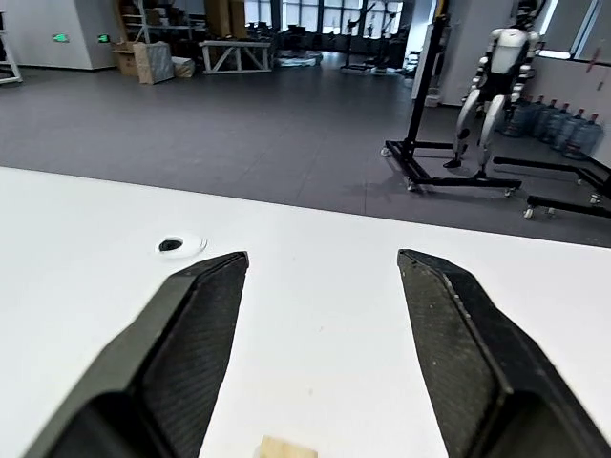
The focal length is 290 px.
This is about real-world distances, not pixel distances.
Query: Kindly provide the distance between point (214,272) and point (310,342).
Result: 8.3 inches
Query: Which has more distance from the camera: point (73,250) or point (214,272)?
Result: point (73,250)
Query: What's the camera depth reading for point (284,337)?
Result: 10.7 inches
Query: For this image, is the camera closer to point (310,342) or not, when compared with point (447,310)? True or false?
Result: false
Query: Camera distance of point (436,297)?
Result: 2.9 inches
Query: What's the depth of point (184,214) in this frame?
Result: 17.1 inches
